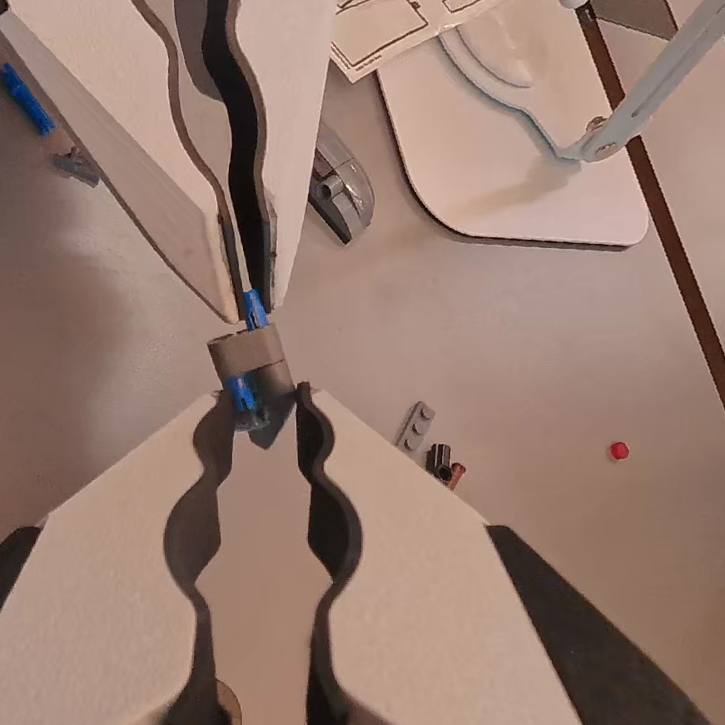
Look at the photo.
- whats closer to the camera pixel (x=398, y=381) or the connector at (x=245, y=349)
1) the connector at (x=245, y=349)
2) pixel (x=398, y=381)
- 1
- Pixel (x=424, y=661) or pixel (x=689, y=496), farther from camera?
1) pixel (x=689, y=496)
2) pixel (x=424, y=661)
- 1
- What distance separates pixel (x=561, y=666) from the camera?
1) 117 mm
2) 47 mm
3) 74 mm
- 3
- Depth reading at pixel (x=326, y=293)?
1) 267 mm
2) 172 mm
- 1
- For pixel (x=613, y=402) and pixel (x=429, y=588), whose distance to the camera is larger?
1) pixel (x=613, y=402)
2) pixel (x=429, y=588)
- 1
